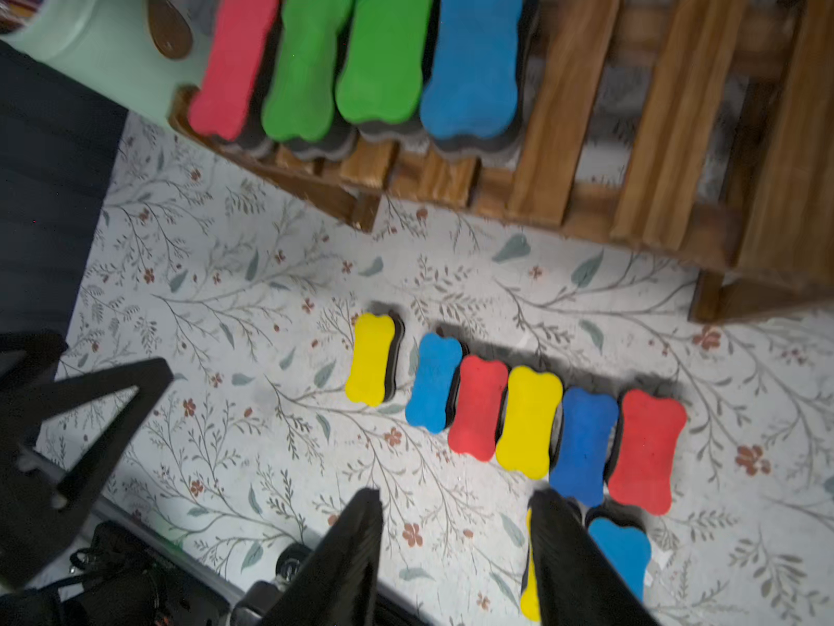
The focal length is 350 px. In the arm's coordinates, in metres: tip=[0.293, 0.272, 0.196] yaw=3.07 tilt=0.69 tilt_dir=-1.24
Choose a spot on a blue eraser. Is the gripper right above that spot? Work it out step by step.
Blue eraser: at (470, 68)
Where the gripper would land: (532, 420)
Error right in the picture ≈ -0.002 m
Error up in the picture ≈ 0.138 m
Picture right, in the arm's axes = (cos(yaw), sin(yaw)) = (cos(3.07), sin(3.07)) = (-0.997, 0.072)
Picture up, in the arm's axes = (-sin(yaw), cos(yaw)) = (-0.072, -0.997)
Move = error right × picture right + error up × picture up = -0.002 × (-0.997, 0.072) + 0.138 × (-0.072, -0.997) = (-0.008, -0.138) m
New position = tip + move = (0.293, 0.272) + (-0.008, -0.138) = (0.285, 0.134) m
Length of the move = √((-0.008)² + (-0.138)²) = 0.138 m
Lined up (within 0.02 m)? 0.138 ≥ 0.02, so no
